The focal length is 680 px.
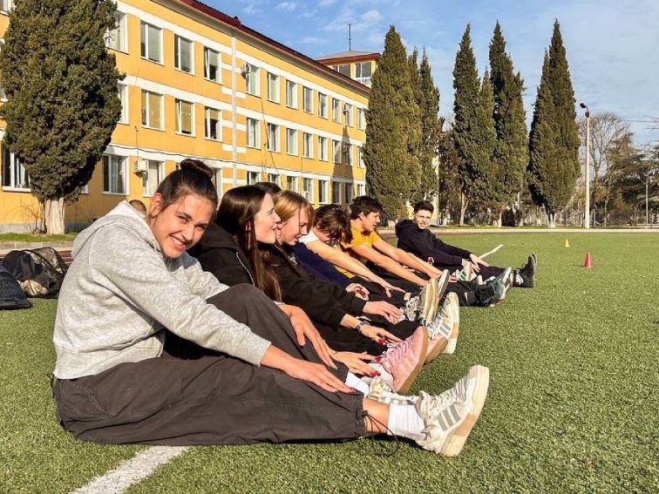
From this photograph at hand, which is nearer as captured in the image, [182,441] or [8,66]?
[182,441]

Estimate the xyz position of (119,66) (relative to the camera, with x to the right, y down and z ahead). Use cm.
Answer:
(-817, -703, 2565)

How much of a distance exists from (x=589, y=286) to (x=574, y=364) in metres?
5.25

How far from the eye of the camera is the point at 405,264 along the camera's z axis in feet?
23.6

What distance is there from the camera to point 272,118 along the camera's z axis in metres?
37.8

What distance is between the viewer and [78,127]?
18815 millimetres

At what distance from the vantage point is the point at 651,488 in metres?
2.28

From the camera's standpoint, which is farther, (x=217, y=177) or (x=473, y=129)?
(x=473, y=129)

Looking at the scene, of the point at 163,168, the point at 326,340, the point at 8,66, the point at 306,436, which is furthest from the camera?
the point at 163,168

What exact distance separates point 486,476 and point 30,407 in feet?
6.76

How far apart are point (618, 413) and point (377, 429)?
1.29m

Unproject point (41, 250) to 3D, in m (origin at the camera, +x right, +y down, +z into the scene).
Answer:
(-3.25, 0.04, 7.45)

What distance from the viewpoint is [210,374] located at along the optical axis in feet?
8.15

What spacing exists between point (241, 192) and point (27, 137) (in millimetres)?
16699

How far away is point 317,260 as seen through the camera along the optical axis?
17.2ft

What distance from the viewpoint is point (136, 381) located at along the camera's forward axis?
247 cm

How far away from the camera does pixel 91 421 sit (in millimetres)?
2520

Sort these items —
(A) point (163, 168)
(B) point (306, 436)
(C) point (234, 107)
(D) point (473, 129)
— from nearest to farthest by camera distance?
(B) point (306, 436)
(A) point (163, 168)
(C) point (234, 107)
(D) point (473, 129)

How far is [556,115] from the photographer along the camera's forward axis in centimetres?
5182

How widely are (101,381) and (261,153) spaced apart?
3472cm

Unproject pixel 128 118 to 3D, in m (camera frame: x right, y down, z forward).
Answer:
(-8.00, -5.10, 26.29)

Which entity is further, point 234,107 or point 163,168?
point 234,107

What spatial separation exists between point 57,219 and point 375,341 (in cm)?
1781
